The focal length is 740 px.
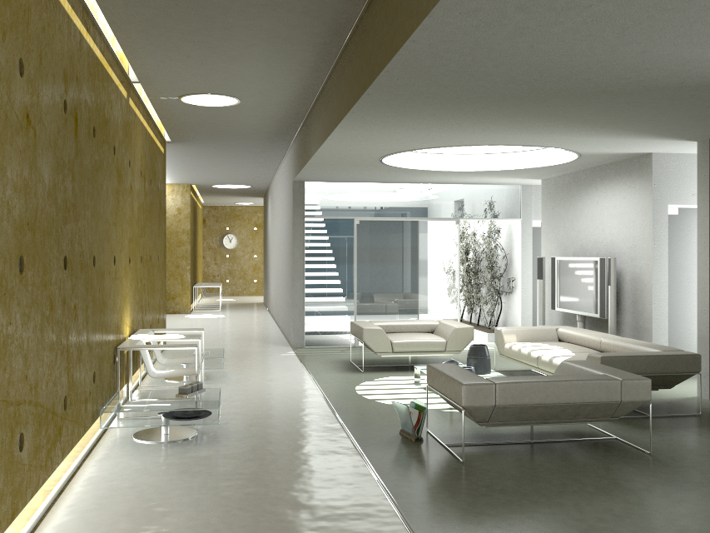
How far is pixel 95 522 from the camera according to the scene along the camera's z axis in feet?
13.6

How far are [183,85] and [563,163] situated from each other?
16.4 ft

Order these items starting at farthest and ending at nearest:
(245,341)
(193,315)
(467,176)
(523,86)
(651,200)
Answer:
(193,315)
(245,341)
(467,176)
(651,200)
(523,86)

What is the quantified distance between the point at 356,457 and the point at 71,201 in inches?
107

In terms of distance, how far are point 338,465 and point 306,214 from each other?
23.4 feet

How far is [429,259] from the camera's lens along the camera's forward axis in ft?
40.4

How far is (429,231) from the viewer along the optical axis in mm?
12306

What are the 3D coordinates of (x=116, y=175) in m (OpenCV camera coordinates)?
(-2.20, -0.84, 6.76)

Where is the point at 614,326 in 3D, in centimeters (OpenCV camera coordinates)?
(314, 72, 898)

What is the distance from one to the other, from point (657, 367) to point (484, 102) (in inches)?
120

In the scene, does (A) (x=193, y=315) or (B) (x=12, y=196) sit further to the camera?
(A) (x=193, y=315)

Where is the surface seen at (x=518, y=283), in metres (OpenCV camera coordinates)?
(2.81, 0.29, 12.76)

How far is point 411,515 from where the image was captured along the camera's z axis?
427cm

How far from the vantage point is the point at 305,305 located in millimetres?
12026

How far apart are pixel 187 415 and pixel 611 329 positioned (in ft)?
17.6

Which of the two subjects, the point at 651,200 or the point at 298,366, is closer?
the point at 651,200

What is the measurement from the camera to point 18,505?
370 centimetres

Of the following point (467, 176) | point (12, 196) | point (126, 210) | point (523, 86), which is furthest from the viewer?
point (467, 176)

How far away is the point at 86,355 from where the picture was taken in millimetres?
5427

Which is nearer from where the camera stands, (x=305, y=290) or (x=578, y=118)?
(x=578, y=118)

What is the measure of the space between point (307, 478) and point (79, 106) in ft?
9.89

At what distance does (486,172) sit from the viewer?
10.8m

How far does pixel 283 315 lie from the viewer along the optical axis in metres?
14.2
